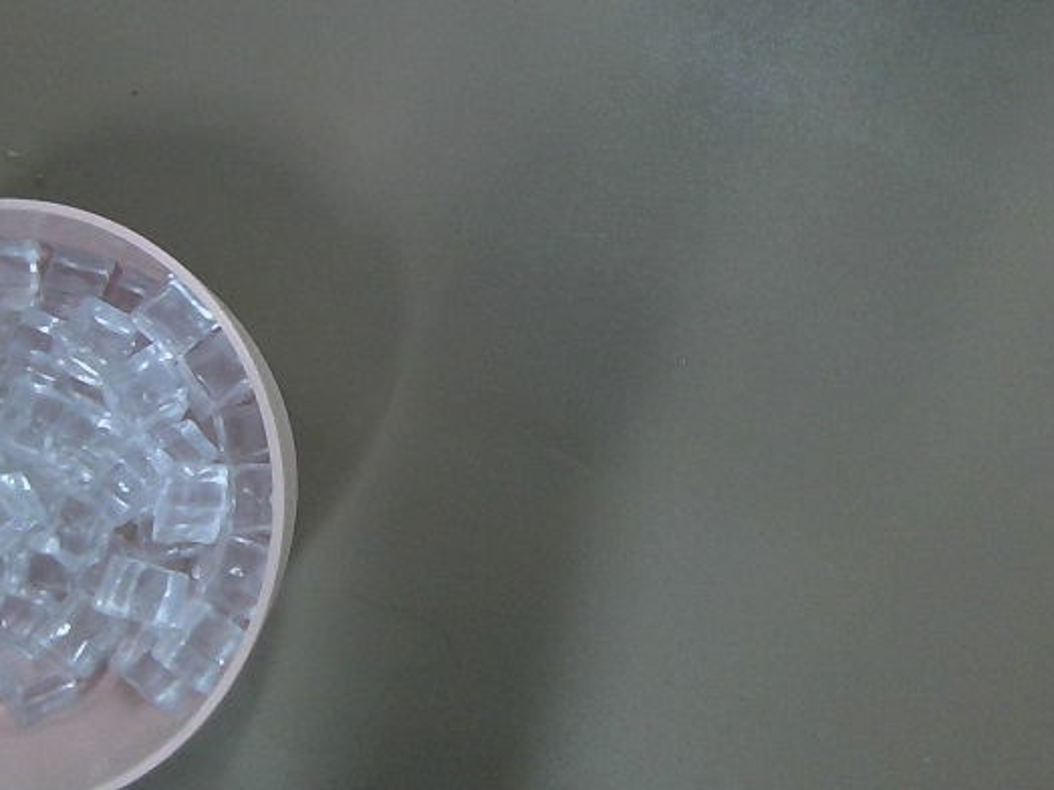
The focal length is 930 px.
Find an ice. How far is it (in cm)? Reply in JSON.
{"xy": [170, 315], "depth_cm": 32.3}
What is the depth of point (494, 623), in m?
0.374
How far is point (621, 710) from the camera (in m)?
0.365
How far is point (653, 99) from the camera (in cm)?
38.2
